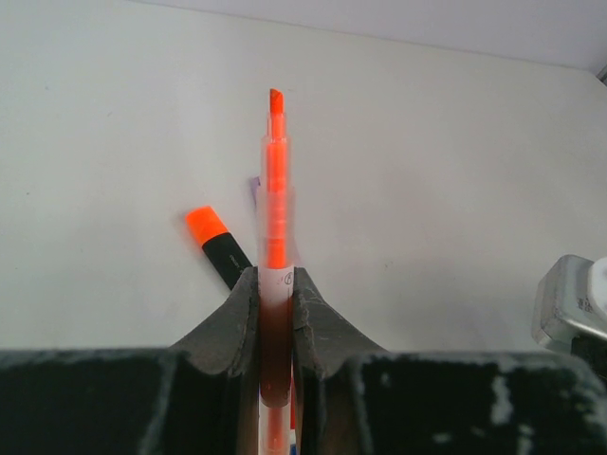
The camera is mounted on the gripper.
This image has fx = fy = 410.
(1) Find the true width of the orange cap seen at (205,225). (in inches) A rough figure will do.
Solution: 1 in.
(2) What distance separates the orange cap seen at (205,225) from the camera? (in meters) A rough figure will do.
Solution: 0.33 m.
